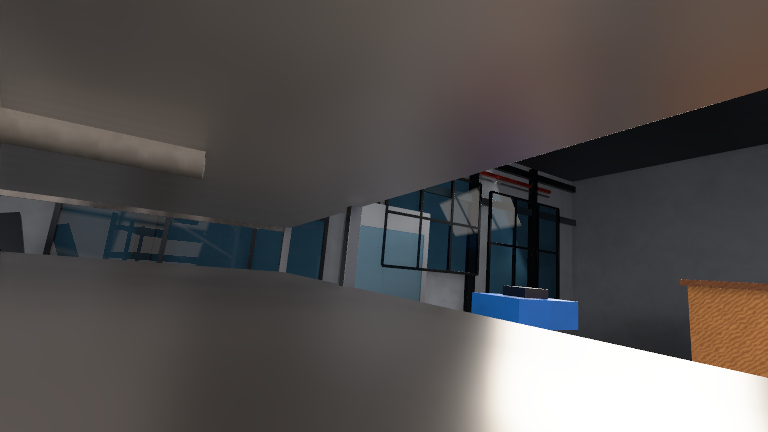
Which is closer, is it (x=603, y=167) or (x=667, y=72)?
(x=667, y=72)

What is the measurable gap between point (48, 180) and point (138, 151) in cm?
125.6

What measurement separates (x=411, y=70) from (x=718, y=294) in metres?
4.674

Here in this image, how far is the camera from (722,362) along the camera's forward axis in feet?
11.000

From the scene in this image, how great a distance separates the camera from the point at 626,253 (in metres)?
7.060

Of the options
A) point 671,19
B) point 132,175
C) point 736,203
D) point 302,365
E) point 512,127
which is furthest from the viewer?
point 736,203

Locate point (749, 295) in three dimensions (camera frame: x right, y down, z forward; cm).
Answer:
(361.6, 78.6, 326.1)

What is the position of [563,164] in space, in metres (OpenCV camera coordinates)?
(3.941, -1.131, 7.237)

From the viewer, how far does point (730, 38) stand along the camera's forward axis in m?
0.382

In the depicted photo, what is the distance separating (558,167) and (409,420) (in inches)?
327.71

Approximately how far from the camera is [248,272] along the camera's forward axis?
2.188 metres

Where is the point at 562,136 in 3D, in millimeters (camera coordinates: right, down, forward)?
(363, -162, 670)

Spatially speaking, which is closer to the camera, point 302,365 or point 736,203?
point 302,365

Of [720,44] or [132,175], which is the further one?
[132,175]

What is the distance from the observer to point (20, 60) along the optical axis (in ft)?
1.848

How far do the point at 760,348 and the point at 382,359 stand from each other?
4688 millimetres

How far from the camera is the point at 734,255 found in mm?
5628

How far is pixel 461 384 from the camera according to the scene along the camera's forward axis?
29.2 cm

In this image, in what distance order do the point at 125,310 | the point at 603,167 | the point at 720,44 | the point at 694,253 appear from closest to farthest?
the point at 720,44
the point at 125,310
the point at 694,253
the point at 603,167

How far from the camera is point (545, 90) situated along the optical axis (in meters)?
0.516

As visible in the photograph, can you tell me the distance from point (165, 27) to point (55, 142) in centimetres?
69.0

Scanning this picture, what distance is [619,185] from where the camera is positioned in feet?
24.241

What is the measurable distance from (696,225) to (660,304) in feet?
5.343
